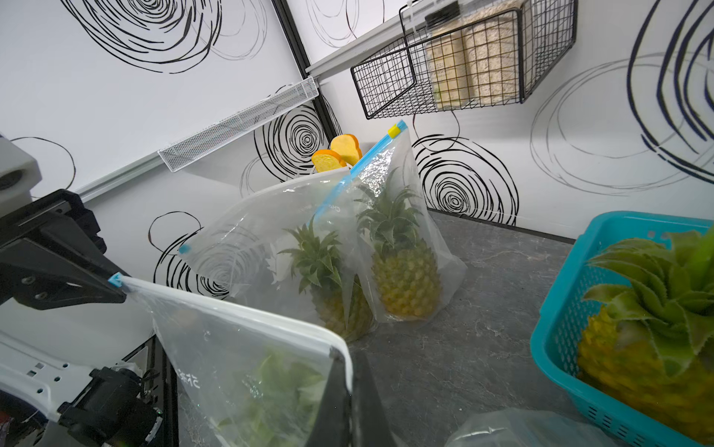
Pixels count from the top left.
Of point (642, 54) and point (536, 215), the one with the larger depth is point (536, 215).
The distance separating point (642, 54) and point (495, 315) is roughly 369 millimetres.
Depth-wise, of point (272, 178) and point (625, 349), the nearer is point (625, 349).
A string stretched from point (551, 376) to point (69, 153) would measure 914 millimetres.
Weighing point (495, 315) against point (69, 153) for camera distance, the nearer is point (495, 315).
The estimated depth of point (551, 376) from the camera is 230 millimetres.
The estimated distance from point (272, 178) to point (536, 215) is 725 millimetres.
